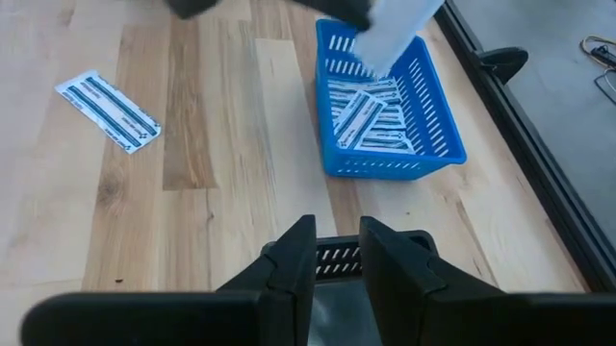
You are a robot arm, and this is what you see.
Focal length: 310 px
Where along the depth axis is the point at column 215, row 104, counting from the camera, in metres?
0.29 m, roughly.
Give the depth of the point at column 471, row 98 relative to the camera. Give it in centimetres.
It's about 38 cm away.
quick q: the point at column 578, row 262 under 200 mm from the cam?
no
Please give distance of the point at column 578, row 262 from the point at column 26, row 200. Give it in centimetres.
Approximately 45 cm.
